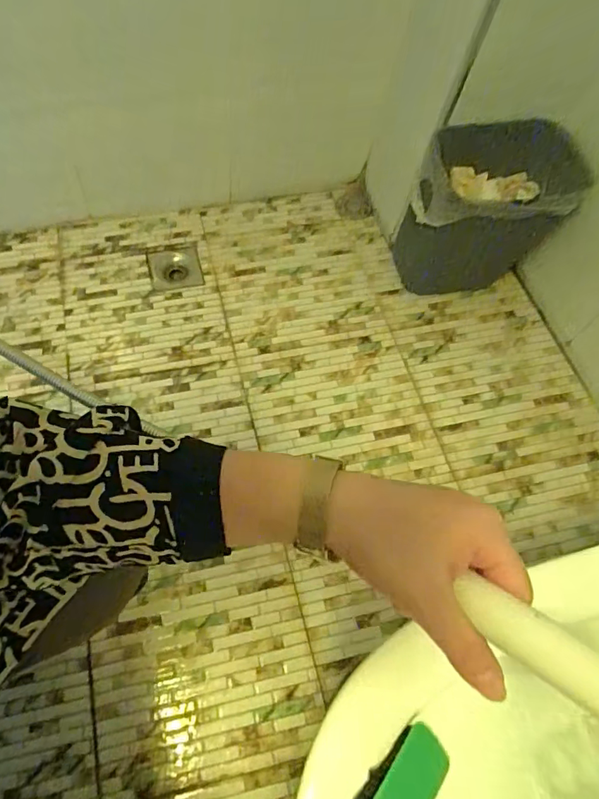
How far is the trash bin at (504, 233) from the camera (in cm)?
87.3
